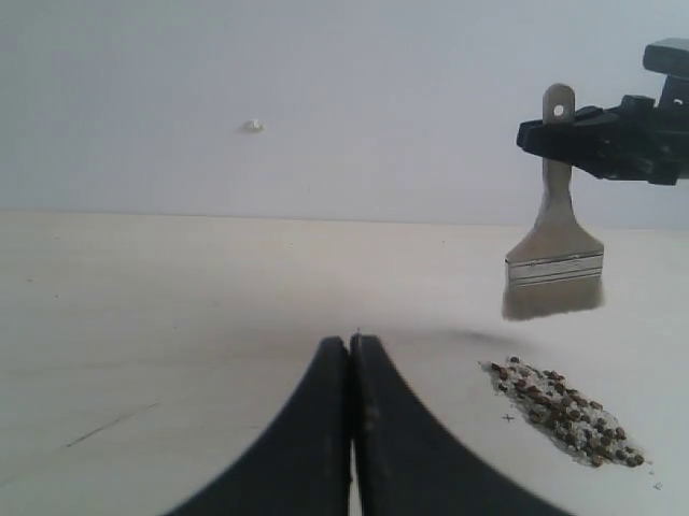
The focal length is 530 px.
How far into the scene is the brush seen at column 552, row 263, counting from the camera? No need to be exact.
18 in
Point column 565, row 49 vs point column 613, row 317: is the first one nearer the camera? Write 1 for yes and 0 for no.
0
Can you tell me whether point column 242, row 397 or point column 137, row 466 is closer to the camera?
point column 137, row 466
In terms of distance to the camera, which is greater: point column 317, row 229 or point column 229, row 425?
point column 317, row 229
Q: distance between the brush seen at column 552, row 263 and point column 565, row 49? No need to be exact.
16 in
